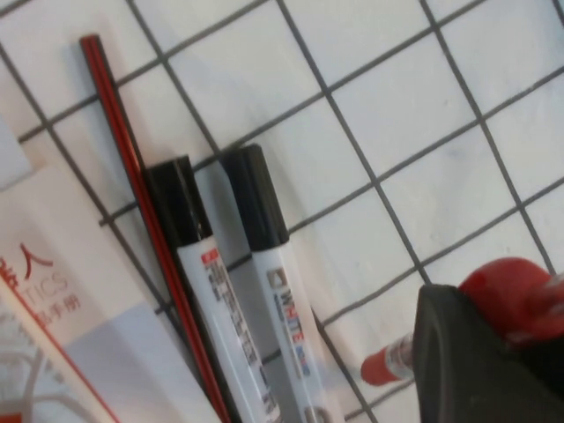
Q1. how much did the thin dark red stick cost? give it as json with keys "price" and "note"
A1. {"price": null, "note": "can't tell the price from the photo"}

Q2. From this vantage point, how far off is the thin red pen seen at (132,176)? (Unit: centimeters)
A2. 19.2 centimetres.

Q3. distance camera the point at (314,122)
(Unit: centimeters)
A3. 20.3 centimetres.

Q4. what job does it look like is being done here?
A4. probably picking up or sorting pens

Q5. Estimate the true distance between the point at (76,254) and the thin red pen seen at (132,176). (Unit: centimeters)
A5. 3.4 centimetres.

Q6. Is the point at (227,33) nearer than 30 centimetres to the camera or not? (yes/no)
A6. Yes.

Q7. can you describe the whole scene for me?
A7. a few pen-like things lie on a white surface with a dark grid, including two white markers with black caps and a thin dark red stick. a pale item with printed chinese characters is on the left. on the right, dark gripper parts are next to something shiny and red and a small white piece with a red end.

